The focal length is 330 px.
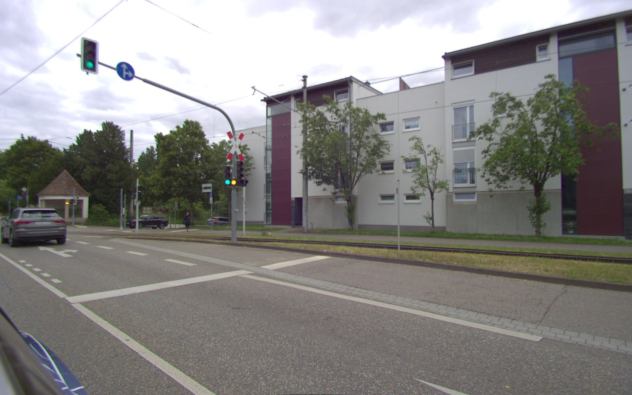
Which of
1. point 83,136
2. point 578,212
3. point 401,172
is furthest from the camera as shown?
point 83,136

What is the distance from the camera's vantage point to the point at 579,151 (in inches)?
538

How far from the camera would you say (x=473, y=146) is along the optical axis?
19.7 m

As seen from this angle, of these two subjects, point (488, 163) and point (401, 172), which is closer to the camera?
point (488, 163)

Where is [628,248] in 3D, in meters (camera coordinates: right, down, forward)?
(12.21, 1.95, 12.64)

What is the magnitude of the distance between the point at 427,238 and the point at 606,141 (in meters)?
9.90

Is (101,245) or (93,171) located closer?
(101,245)

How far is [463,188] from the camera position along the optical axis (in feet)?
65.4

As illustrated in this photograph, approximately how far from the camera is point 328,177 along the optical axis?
21909 mm

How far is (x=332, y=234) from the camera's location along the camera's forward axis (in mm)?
21684

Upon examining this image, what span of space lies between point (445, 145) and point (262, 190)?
691 inches

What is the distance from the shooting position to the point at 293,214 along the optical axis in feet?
88.0

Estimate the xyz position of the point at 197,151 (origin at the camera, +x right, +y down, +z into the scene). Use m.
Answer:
(-10.70, -4.08, 31.01)

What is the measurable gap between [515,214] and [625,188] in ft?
15.6

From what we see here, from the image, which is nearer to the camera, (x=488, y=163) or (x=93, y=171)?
(x=488, y=163)

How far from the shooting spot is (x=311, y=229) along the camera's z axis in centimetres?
2531

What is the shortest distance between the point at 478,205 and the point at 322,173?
972 centimetres

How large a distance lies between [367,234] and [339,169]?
4.45 metres

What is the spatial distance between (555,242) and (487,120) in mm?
7703

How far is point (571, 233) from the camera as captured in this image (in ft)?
56.2

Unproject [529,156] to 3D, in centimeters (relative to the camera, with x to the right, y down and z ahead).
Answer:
(996, -175, 1499)

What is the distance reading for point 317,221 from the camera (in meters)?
25.5

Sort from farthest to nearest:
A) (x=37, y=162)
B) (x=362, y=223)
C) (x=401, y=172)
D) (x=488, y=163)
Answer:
(x=37, y=162) > (x=362, y=223) > (x=401, y=172) > (x=488, y=163)
